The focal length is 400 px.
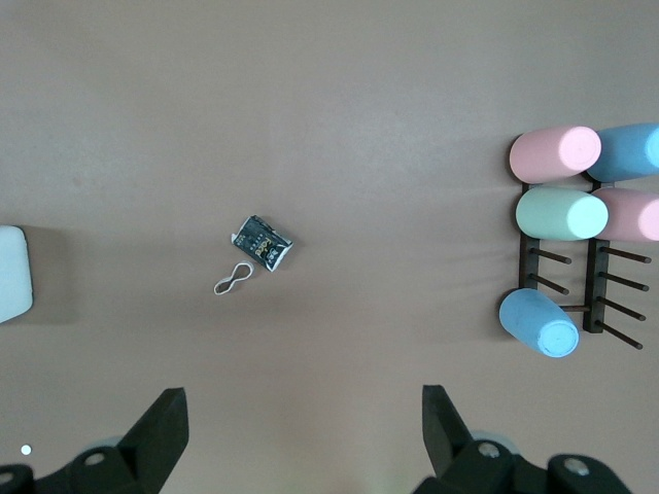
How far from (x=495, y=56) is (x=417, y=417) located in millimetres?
574

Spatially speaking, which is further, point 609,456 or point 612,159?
point 609,456

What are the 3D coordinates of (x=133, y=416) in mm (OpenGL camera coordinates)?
(-339, -286, -673)

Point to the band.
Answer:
(233, 278)

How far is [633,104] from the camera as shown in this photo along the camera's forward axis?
57.3cm

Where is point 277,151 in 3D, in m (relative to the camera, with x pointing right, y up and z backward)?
(-0.082, 0.145, -0.598)

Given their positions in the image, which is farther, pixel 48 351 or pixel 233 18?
pixel 48 351

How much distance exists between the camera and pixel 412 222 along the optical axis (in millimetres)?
610

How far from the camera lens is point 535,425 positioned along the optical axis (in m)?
0.659

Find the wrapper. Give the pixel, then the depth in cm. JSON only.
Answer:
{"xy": [262, 243], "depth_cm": 58.2}

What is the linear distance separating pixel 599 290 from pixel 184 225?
0.649 meters

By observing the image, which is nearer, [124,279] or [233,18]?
[233,18]

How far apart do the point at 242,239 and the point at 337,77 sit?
27.4cm

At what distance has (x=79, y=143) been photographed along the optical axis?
1.971 ft

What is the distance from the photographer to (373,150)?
0.594 m

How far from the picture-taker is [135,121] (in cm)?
59.4

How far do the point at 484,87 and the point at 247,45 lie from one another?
0.349 metres

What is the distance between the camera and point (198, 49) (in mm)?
576

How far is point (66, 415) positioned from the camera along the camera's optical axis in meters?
0.675
